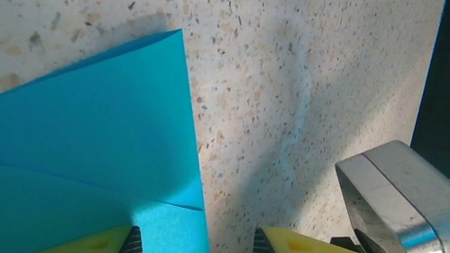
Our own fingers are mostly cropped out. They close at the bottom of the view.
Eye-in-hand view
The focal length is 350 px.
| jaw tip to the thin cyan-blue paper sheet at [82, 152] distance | 4.0 cm |
